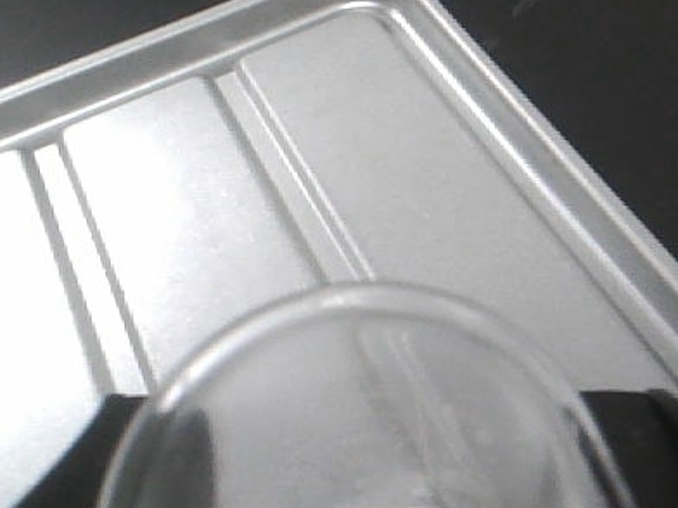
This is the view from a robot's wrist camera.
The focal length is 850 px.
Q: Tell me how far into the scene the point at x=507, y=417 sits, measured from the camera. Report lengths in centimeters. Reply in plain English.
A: The distance between the lens and the point at x=507, y=417 is 12.0 centimetres.
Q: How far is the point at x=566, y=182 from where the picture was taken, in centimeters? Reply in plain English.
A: As far as I can tell, the point at x=566, y=182 is 18.8 centimetres from the camera.
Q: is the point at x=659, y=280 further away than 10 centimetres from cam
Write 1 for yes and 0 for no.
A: 1
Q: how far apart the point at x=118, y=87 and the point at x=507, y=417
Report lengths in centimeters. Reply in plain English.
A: The direct distance between the point at x=118, y=87 and the point at x=507, y=417 works out to 13.8 centimetres.
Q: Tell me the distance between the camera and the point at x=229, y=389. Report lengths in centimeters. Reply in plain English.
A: The range from the camera to the point at x=229, y=389 is 11.4 centimetres.
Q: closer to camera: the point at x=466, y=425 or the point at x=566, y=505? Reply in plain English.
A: Comparing how far the point at x=466, y=425 and the point at x=566, y=505 are from the camera, the nearer is the point at x=566, y=505.
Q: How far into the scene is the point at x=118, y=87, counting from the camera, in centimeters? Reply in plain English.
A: In this image, the depth of the point at x=118, y=87 is roughly 21.5 centimetres.
